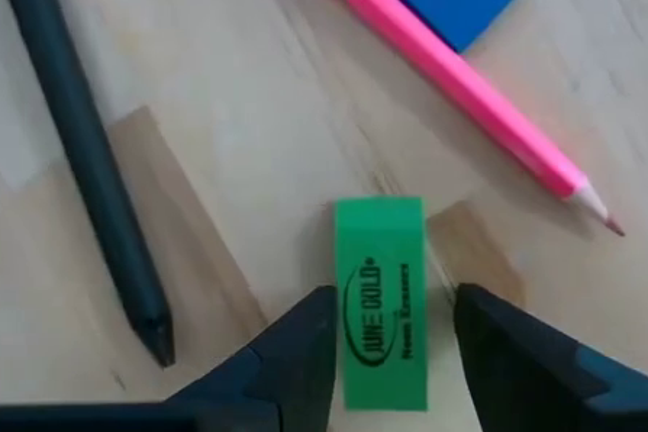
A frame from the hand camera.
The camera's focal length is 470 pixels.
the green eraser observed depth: 3.7 in
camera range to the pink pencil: 3.7 in
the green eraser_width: 0.7 in
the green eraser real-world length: 1.7 in
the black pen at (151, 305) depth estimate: 4.2 in
